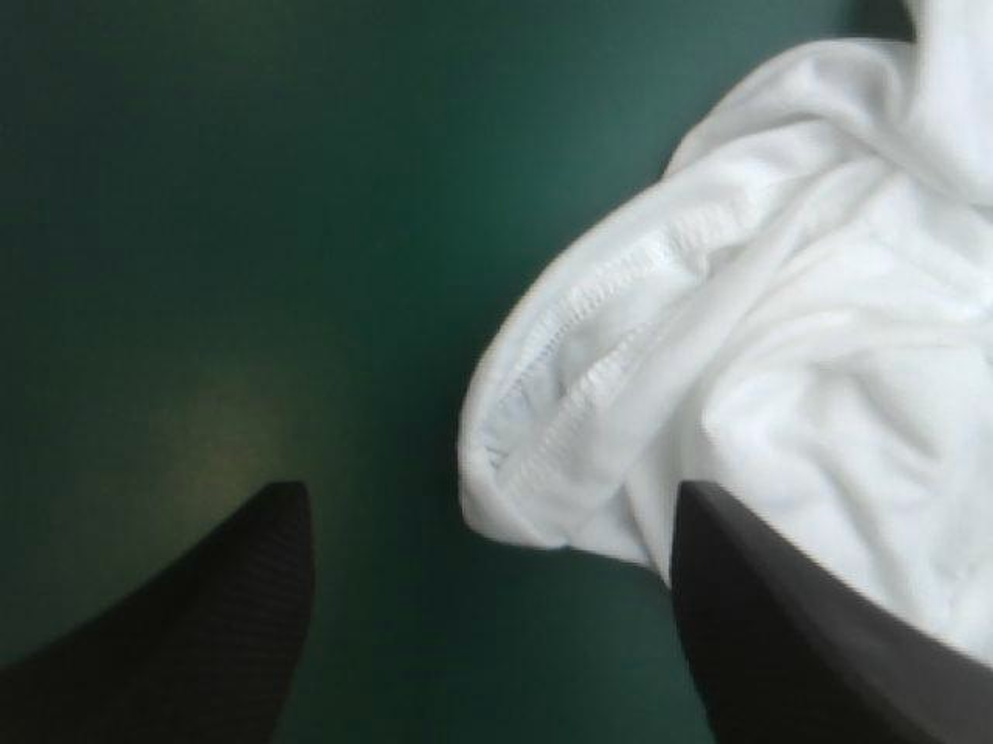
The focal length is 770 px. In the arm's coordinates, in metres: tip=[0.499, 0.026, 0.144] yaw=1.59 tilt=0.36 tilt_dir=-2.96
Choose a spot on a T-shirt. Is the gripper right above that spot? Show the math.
T-shirt: pixel (747, 341)
Where the gripper would land: (510, 478)
Gap right in the image ≈ 0.051 m
Gap up in the image ≈ 0.028 m
Image right, in the arm's axes = (cos(yaw), sin(yaw)) = (cos(1.59), sin(1.59)) = (-0.019, 1.000)
Image up, in the arm's axes = (-sin(yaw), cos(yaw)) = (-1.000, -0.019)
Move = gap right · image right + gap up · image up = 0.051 · (-0.019, 1.000) + 0.028 · (-1.000, -0.019) = (-0.029, 0.050) m
Target = tip + move = (0.499, 0.026) + (-0.029, 0.050) = (0.470, 0.076) m
Length of the move = √((-0.029)² + 0.050²) = 0.058 m
Lined up (within 0.02 m)? 0.058 ≥ 0.02, so no
